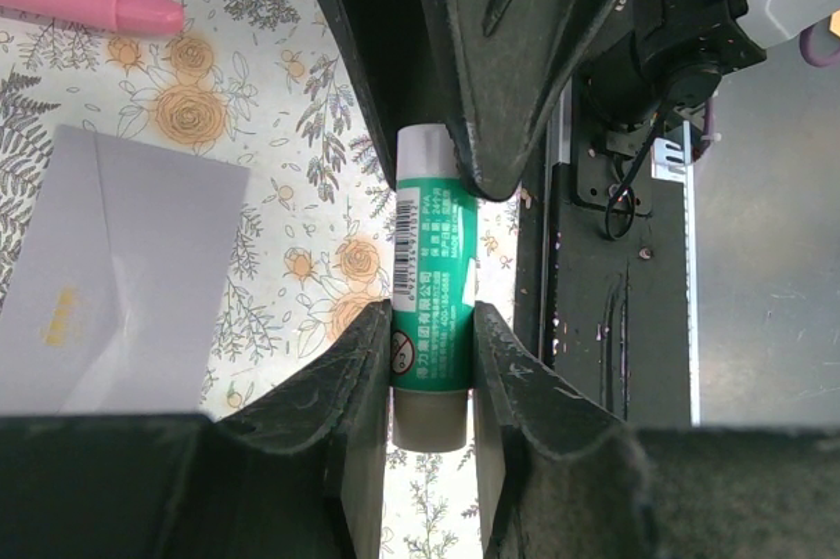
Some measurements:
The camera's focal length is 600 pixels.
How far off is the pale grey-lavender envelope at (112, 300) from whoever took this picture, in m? Somewhere near 0.339 m.
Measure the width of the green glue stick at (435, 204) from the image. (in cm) About 1.8 cm.
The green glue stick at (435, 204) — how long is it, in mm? 73 mm end to end.
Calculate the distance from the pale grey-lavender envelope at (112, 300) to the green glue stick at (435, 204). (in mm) 281 mm or so.
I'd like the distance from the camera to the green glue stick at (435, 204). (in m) The camera is 0.133 m from the green glue stick at (435, 204).
